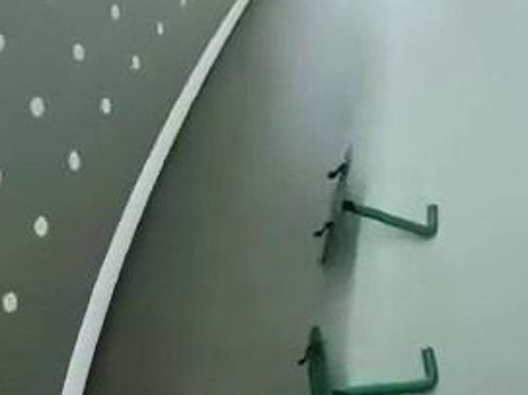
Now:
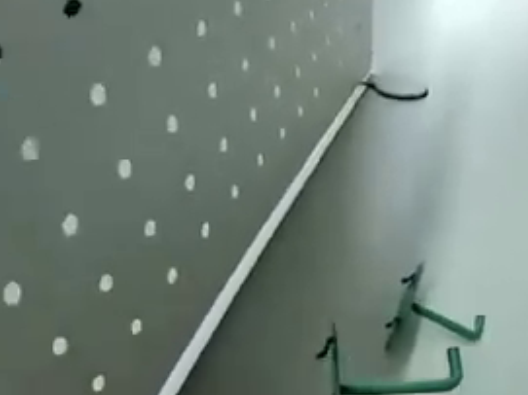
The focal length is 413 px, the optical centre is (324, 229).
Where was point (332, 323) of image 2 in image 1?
[255, 240]
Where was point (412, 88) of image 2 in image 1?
out of view
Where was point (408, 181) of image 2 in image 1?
[324, 65]
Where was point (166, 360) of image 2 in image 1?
[75, 324]
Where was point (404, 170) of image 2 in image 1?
[319, 53]
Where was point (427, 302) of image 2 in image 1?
[363, 198]
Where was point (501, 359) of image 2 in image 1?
[456, 249]
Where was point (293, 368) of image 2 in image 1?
[218, 302]
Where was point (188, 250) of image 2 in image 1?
[67, 189]
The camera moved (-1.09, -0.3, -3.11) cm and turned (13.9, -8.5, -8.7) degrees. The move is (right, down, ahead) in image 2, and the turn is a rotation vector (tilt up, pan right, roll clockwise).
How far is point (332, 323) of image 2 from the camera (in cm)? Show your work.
In image 1: (255, 240)
Lens distortion: small
Corrected for the turn = (255, 240) rotated by (-13.9, 8.5, 8.7) degrees = (307, 336)
Shift in x = 307 - 332 = -25 px
Pixels from centre = 307 - 324 = -17 px
Depth = (focal length · move right - pixels from centre · move ahead) / shift = (413 · (-1.09) - (-17) · (-3.11)) / (-25) = (-450.17 - 52.87) / (-25) = -503.04 / (-25) = 20.1 cm
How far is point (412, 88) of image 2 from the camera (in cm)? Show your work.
In image 1: out of view, so can't triangulate
Depth by eye ≈ 35.9 cm
